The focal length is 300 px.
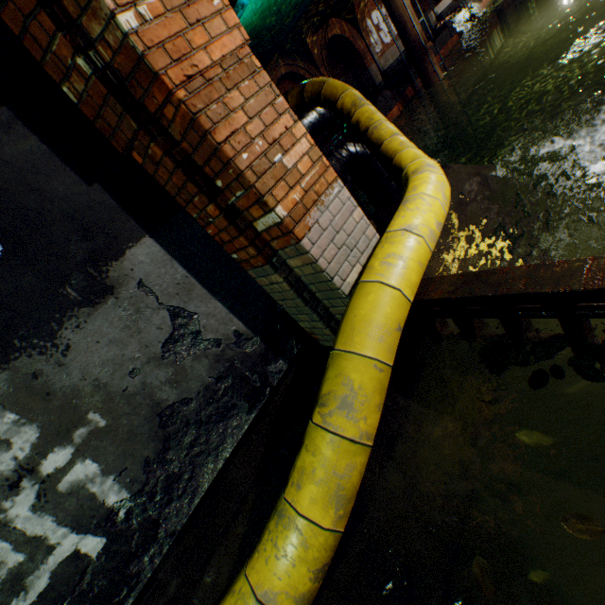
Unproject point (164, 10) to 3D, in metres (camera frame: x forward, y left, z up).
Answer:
(1.56, 0.71, 1.51)

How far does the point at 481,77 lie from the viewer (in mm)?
22203

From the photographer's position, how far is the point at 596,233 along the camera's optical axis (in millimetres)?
2500

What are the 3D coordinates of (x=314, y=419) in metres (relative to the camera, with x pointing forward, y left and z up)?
(1.87, -0.07, -0.72)

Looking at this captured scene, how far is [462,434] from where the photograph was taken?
6.44 ft

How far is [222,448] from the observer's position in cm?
240

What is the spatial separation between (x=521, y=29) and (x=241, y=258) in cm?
3804

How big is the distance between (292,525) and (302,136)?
2.43 meters

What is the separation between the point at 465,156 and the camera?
16.6m

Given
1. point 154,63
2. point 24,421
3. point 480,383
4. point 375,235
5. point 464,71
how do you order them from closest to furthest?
point 154,63, point 24,421, point 480,383, point 375,235, point 464,71

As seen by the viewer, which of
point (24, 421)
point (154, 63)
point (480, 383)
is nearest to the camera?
point (154, 63)

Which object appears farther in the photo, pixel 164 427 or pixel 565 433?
pixel 164 427

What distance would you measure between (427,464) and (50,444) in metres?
2.33

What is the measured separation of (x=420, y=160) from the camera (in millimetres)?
3162

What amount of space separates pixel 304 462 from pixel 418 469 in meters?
0.79

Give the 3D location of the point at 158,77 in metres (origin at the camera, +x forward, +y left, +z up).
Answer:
(1.57, 0.75, 1.17)

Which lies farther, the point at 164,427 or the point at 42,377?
the point at 164,427

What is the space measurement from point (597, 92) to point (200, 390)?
19.6 m

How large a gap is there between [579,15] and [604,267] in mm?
31483

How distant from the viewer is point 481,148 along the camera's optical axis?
16312 millimetres

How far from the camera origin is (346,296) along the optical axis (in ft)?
7.52

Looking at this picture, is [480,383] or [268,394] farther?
[268,394]

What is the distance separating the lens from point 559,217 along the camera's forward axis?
288 cm
